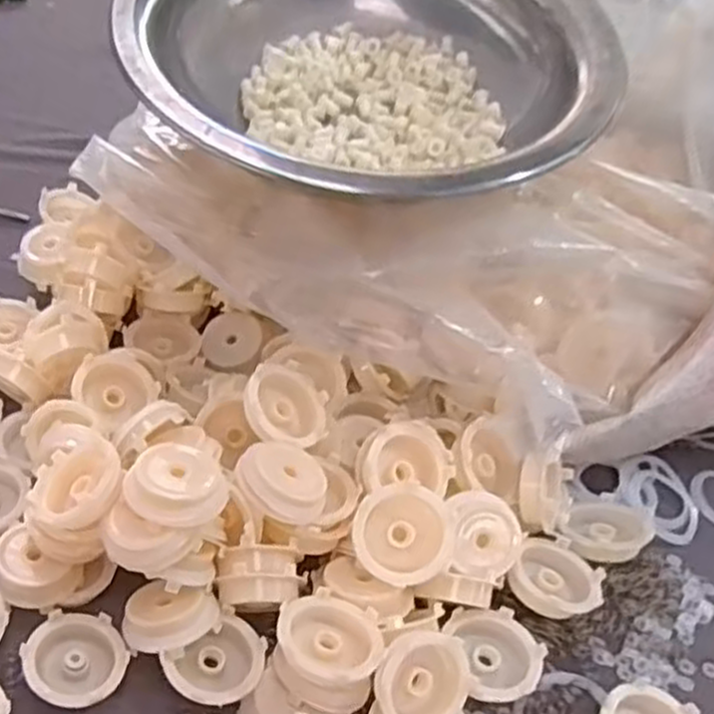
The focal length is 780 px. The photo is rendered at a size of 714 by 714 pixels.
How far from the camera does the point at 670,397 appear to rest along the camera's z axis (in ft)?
1.724

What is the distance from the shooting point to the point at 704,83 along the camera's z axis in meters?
0.650

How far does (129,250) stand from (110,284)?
0.031 m

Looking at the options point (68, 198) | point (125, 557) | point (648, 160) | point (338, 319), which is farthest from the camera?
point (648, 160)

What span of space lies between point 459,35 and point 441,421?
274mm

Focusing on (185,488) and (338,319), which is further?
(338,319)

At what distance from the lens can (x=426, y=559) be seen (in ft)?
1.415

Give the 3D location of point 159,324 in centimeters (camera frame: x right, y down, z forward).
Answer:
(-14.5, -2.3, 56.8)

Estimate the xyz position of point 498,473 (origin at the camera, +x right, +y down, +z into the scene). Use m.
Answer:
(0.084, 0.076, 0.516)

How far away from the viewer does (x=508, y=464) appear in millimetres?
513

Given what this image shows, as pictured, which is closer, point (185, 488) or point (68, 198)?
point (185, 488)

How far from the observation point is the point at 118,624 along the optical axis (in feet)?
1.289

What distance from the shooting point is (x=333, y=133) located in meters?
0.578

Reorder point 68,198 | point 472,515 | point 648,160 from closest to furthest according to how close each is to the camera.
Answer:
point 472,515 → point 68,198 → point 648,160

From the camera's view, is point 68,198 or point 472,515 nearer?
point 472,515

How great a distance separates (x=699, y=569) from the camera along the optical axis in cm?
53.9

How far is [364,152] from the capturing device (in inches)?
22.35

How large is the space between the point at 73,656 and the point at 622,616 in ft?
1.058

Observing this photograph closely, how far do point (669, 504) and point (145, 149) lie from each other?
16.70 inches

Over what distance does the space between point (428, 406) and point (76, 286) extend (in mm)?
258

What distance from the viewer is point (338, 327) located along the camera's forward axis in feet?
1.805

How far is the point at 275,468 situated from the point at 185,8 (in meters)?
0.316

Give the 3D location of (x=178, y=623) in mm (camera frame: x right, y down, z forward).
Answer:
(-92, 139, 385)
